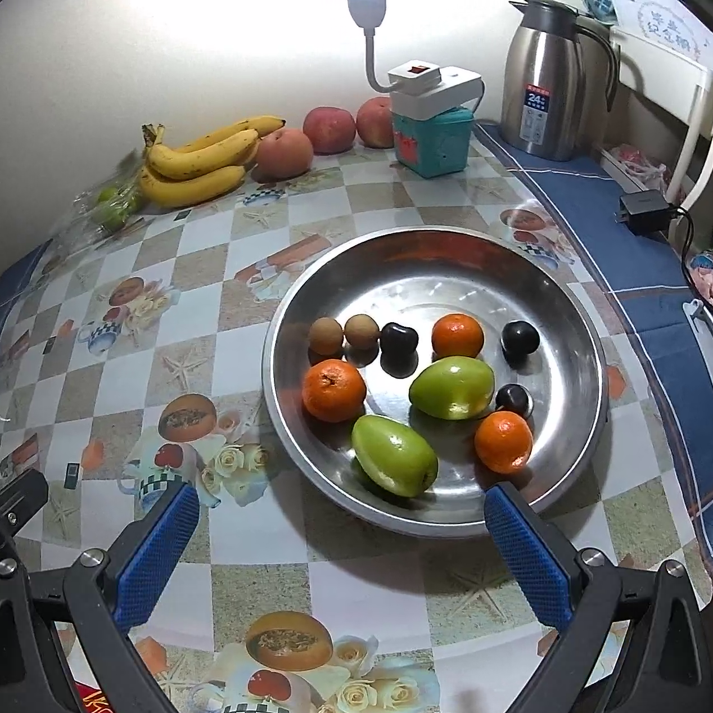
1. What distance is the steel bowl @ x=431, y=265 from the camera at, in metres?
about 0.270 m
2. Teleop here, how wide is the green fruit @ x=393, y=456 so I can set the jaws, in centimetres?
about 3.6 cm
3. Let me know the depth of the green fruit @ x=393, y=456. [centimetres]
about 18.3 cm
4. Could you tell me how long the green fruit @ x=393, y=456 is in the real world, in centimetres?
about 5.7 cm
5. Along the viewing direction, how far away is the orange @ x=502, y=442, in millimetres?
about 177 mm
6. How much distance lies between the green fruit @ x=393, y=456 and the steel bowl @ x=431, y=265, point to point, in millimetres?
about 172 mm
